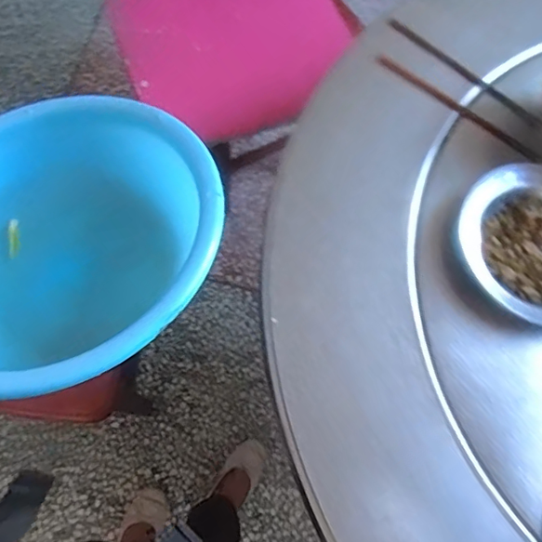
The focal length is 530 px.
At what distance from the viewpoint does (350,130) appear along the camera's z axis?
0.667 m

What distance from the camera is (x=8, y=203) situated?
0.525 metres

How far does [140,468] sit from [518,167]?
3.280 ft

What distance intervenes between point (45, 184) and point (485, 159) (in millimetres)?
526

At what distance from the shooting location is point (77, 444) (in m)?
1.212

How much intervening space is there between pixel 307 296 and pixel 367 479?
0.201 m

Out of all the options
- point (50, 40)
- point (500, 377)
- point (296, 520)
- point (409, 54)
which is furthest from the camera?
point (50, 40)

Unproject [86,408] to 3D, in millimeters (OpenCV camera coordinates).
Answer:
(-302, 223, 857)

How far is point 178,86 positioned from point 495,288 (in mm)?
797

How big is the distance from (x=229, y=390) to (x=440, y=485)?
2.522 feet

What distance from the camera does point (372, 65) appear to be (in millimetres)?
698

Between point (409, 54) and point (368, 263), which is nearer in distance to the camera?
point (368, 263)

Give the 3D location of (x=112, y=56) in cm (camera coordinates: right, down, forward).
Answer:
(-47.5, -64.2, 152.6)

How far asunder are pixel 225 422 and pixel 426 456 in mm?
756

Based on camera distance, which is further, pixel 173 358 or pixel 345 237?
pixel 173 358

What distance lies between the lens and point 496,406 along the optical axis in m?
0.589

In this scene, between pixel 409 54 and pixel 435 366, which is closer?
pixel 435 366

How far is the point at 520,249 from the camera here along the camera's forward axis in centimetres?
63.9

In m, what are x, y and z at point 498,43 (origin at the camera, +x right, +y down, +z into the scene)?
(0.311, -0.314, 0.738)

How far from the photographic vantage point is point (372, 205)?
2.129ft

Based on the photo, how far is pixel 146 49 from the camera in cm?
106.3

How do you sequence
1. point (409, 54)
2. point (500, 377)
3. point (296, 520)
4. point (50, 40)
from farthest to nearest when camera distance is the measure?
point (50, 40)
point (296, 520)
point (409, 54)
point (500, 377)

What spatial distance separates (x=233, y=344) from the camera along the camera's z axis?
1.318m
